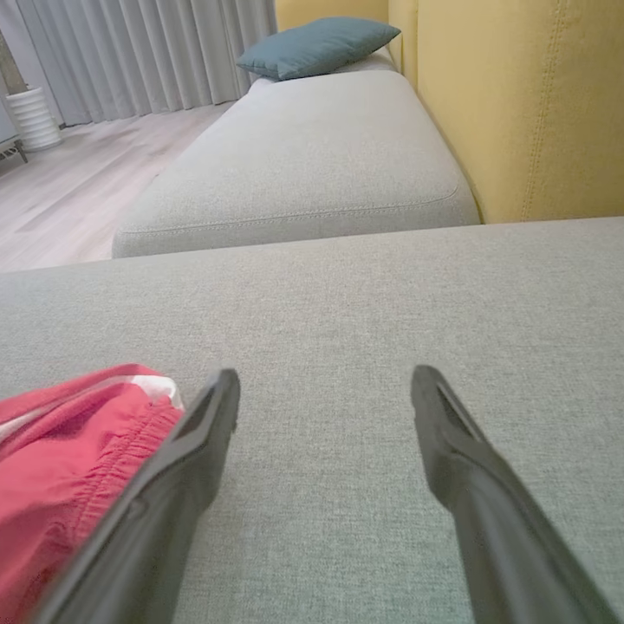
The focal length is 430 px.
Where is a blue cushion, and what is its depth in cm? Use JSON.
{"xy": [328, 44], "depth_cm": 143.5}
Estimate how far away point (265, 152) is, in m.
0.728
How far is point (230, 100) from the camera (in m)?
3.377
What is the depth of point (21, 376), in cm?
30.4
